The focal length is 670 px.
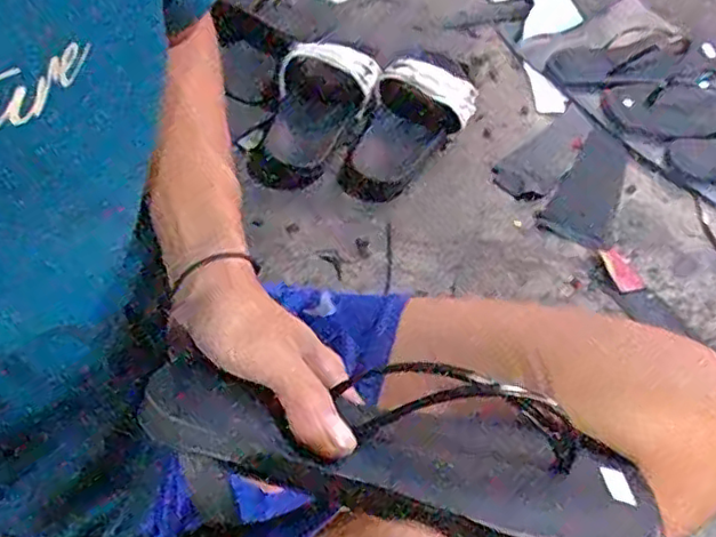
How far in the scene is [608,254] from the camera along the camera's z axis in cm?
75.1

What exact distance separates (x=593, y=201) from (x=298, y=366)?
1.966ft

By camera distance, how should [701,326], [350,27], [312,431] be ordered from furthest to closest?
[350,27], [701,326], [312,431]

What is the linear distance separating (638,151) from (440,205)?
288 millimetres

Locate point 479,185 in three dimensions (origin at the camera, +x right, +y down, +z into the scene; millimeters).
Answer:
(146, -100, 808)

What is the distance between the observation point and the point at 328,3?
1.01 m

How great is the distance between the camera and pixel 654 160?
2.784 feet

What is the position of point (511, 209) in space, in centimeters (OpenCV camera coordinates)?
(18.0, -6.9, 78.4)

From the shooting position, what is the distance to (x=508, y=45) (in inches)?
38.09

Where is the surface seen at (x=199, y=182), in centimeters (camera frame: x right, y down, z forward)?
(-8.7, -4.7, 37.6)

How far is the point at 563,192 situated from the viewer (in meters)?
0.81

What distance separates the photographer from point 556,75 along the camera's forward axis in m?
0.94

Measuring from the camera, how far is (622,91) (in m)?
0.90

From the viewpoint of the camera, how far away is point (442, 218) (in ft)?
2.51

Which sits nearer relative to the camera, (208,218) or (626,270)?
(208,218)

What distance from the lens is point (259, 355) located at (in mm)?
313

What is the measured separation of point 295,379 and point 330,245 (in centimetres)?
43.4

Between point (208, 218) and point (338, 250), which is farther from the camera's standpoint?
point (338, 250)

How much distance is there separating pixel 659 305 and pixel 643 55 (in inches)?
16.08

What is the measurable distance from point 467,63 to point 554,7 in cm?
17.2

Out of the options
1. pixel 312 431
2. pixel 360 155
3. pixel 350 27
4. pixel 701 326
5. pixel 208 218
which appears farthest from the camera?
pixel 350 27

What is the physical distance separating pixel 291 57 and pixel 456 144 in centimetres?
22.9
